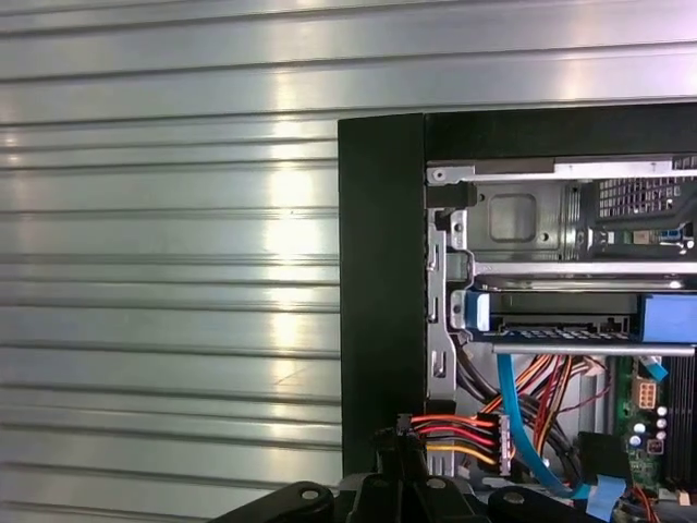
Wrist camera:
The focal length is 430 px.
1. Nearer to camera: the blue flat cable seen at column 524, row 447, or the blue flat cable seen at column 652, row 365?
The blue flat cable seen at column 524, row 447
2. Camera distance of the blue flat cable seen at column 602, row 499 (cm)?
About 14.2 centimeters
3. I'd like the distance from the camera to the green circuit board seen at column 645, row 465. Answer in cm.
About 32.5 centimeters
